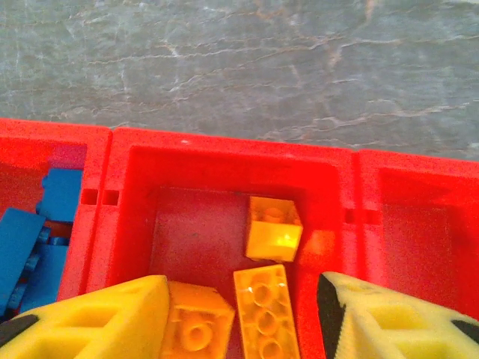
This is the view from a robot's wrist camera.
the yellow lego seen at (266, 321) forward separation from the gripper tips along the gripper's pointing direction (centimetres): 4.7
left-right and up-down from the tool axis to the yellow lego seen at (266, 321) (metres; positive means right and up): 0.016, -0.075
